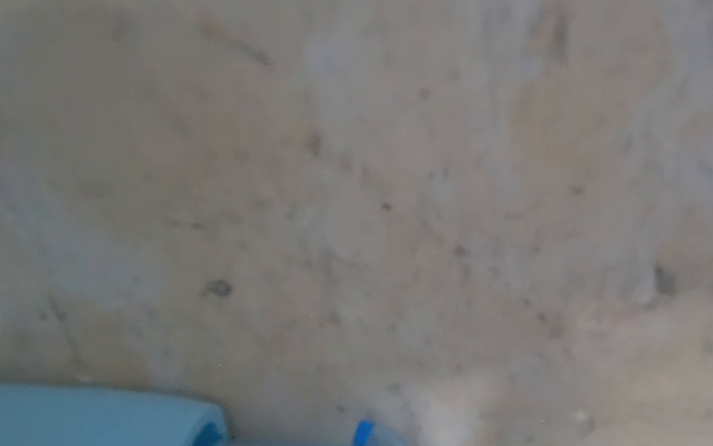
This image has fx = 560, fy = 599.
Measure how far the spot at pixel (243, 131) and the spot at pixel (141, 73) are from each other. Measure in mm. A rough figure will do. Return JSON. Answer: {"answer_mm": 13}
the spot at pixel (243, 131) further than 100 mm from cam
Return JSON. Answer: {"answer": false}
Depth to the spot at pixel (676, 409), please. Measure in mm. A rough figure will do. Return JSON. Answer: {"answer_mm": 76}
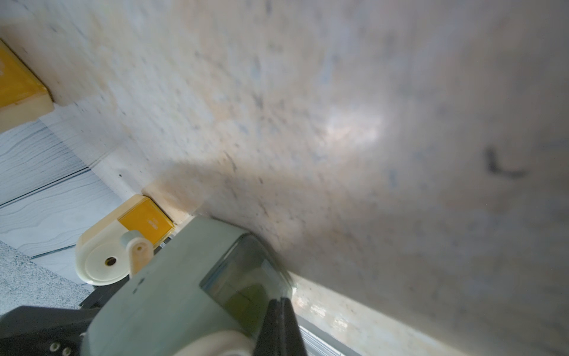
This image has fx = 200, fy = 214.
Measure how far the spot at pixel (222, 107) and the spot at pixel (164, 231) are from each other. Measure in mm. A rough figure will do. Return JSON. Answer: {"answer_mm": 223}
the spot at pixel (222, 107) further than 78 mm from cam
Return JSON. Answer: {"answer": false}
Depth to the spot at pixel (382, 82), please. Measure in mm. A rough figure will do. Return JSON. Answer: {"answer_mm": 31}
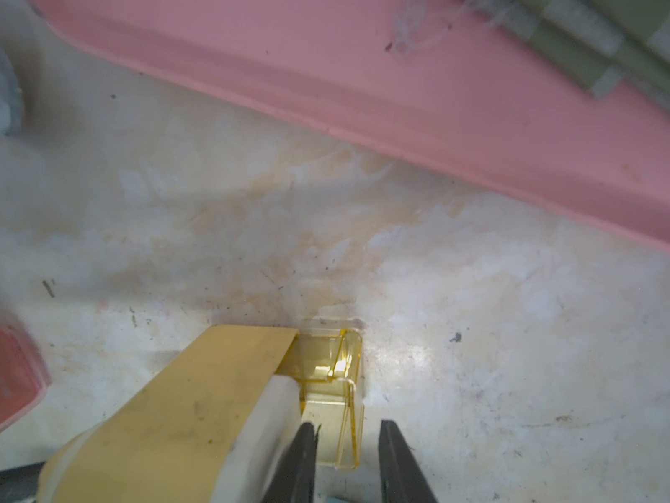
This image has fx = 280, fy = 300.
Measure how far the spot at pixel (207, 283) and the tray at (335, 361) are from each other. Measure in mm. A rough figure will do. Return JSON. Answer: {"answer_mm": 76}
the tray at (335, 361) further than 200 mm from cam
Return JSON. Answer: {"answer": false}
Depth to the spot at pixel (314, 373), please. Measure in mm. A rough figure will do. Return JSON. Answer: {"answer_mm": 131}
